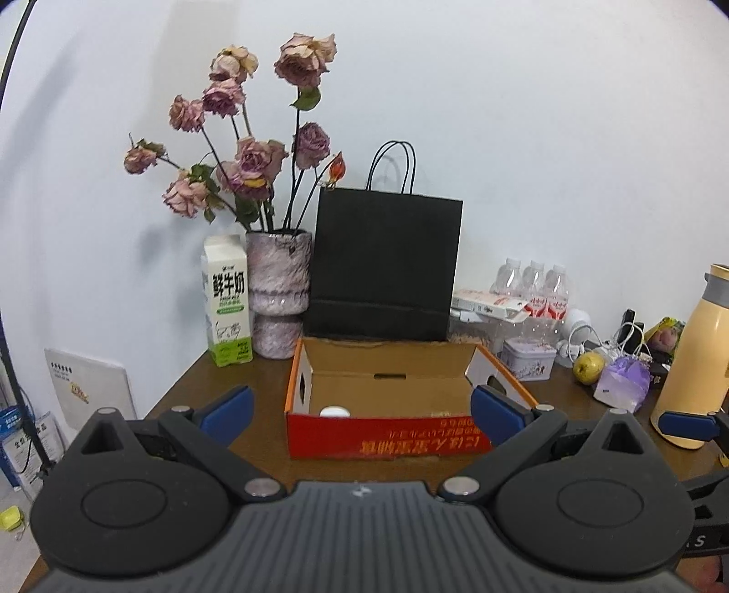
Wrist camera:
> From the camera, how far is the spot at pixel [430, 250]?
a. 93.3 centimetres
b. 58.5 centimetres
b
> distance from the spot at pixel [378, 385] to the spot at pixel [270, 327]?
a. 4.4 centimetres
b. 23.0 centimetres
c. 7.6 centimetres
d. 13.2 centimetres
b
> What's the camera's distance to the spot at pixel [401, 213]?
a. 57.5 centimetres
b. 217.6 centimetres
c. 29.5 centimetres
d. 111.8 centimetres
a
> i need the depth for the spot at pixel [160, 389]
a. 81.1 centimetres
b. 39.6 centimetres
a
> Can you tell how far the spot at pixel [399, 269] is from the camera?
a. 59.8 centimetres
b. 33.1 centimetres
a
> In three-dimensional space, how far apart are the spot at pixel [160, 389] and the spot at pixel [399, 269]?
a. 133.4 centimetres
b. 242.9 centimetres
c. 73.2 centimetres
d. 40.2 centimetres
c
